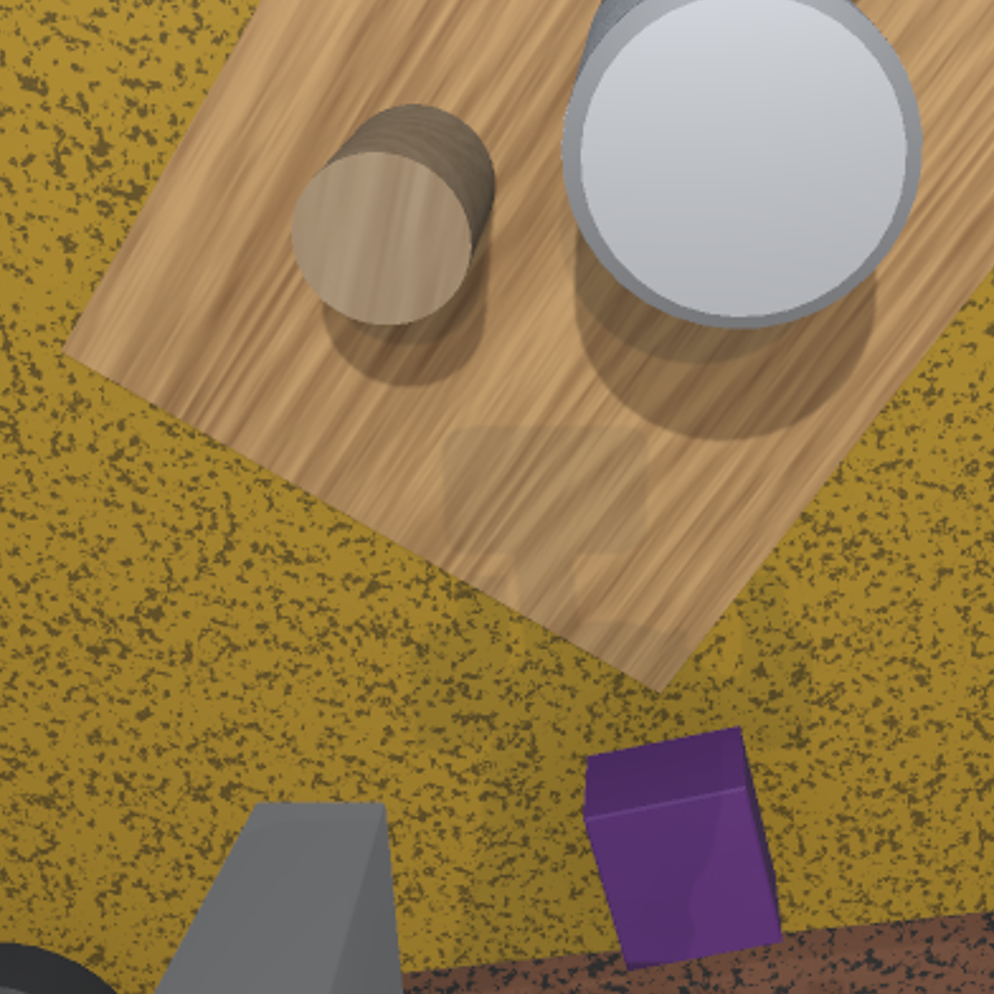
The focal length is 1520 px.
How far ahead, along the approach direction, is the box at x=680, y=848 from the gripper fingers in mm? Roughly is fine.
around 287 millimetres
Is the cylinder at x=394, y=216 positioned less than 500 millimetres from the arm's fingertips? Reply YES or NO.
YES
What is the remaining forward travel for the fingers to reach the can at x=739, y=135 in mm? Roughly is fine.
around 214 millimetres
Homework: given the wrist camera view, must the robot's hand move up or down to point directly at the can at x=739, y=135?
up
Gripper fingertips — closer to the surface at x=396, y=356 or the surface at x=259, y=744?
the surface at x=396, y=356
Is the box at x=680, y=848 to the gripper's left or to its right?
left
